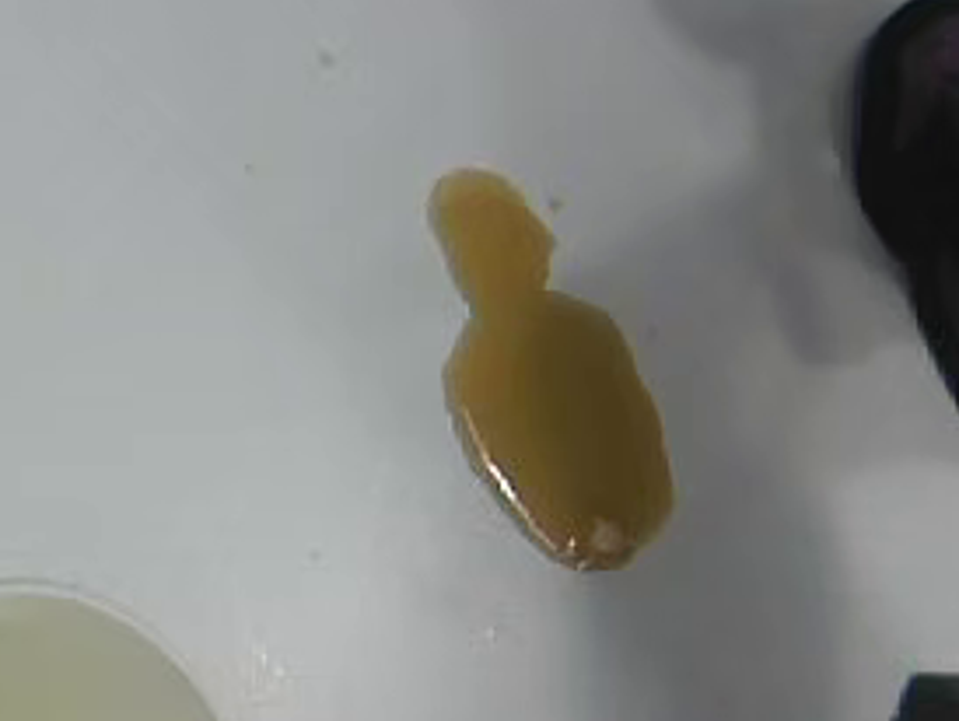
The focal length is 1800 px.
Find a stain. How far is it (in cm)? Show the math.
Location: (561, 428)
Opposite edges: (450, 175), (621, 566)
Size in pixels = sqrt((621 - 450)**2 + (566 - 175)**2) = 427 px
Physical size ~ 9.0 cm
Depth = focal length * physical size / size in pixels = 1800 * 9.0 / 427 = 37.9 cm
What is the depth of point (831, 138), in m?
0.42
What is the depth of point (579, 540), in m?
0.37
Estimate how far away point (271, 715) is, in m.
0.34
